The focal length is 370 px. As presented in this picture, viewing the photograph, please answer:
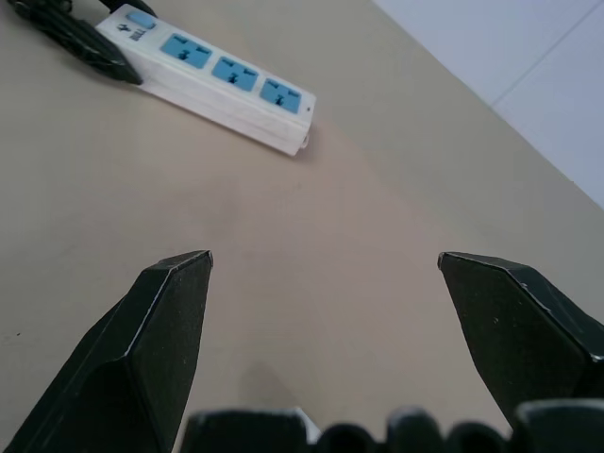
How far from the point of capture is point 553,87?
22.10 inches

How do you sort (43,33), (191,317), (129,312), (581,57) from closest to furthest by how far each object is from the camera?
(129,312) < (191,317) < (43,33) < (581,57)

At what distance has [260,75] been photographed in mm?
328

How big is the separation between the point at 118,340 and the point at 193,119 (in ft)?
0.936

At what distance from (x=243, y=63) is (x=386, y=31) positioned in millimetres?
437

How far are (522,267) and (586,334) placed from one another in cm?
1.7

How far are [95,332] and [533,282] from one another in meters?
0.079

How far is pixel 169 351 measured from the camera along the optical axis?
0.234ft

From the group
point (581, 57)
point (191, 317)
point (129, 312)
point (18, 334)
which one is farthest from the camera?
point (581, 57)

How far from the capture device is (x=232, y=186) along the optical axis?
11.57 inches

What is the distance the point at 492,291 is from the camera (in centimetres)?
7.8

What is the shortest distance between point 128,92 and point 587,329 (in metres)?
0.326

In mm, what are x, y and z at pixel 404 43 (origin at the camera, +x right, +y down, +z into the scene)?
(189, -322, 656)

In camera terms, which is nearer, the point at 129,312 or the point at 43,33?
the point at 129,312

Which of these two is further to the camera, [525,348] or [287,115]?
[287,115]

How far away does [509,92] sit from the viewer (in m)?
0.594

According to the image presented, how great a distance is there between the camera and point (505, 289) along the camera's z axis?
7.3 centimetres

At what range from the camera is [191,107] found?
31.1 centimetres

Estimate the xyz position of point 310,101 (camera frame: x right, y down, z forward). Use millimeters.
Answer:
(12, -114, 342)

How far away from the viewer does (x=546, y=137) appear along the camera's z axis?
1.937 ft

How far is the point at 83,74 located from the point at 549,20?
0.610 metres

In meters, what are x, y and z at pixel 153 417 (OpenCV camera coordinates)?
(-0.025, 0.033, 0.063)
